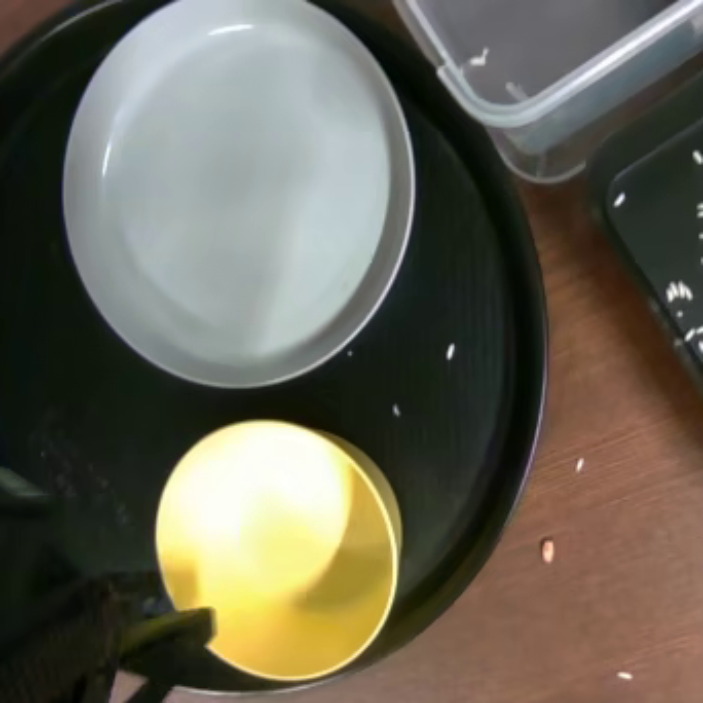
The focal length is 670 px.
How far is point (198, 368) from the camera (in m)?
0.333
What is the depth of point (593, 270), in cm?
30.3
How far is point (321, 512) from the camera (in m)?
0.331
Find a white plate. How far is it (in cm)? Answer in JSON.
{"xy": [239, 167], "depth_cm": 33.2}
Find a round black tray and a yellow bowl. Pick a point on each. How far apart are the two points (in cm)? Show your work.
Round black tray: pixel (42, 401), depth ≈ 37.8 cm
Yellow bowl: pixel (280, 516), depth ≈ 33.8 cm
Offset across the image ≈ 15.6 cm
Depth offset = 37.8 - 33.8 = 4.0 cm
Total distance = √(offset across the image² + depth offset²) = √(15.6² + 4.0²) = 16.1 cm
